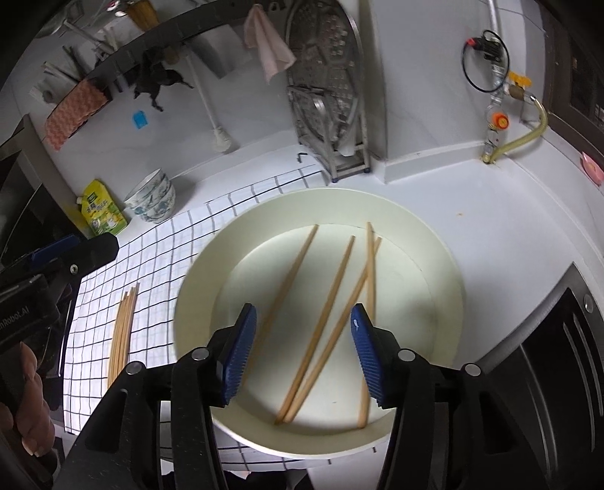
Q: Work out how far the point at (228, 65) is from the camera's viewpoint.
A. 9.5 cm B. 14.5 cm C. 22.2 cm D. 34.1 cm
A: D
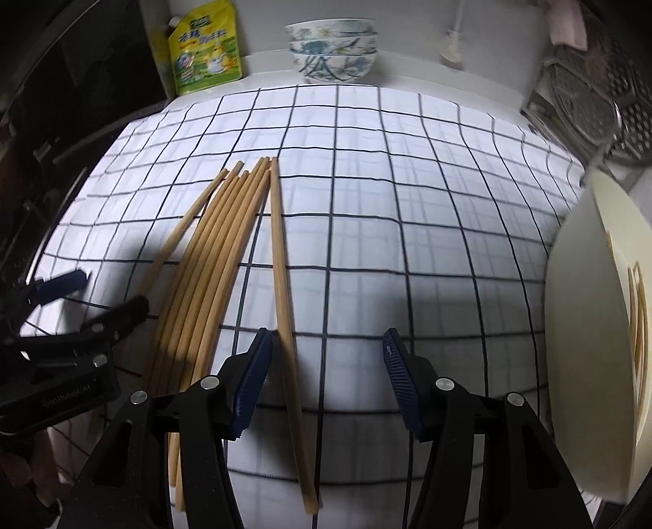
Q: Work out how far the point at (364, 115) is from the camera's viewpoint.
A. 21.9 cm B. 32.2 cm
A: A
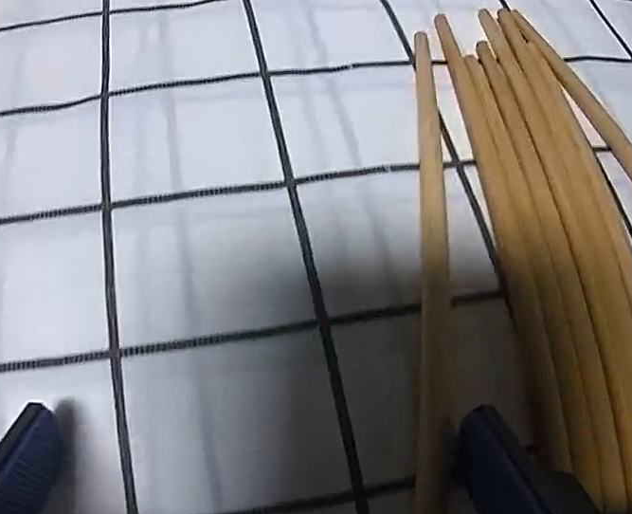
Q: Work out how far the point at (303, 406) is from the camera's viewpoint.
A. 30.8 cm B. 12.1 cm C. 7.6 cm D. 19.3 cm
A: B
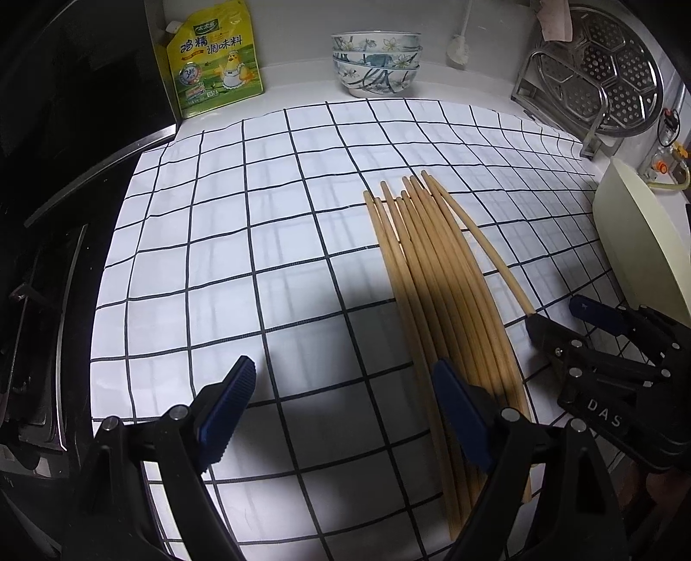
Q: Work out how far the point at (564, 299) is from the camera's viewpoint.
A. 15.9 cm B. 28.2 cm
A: A
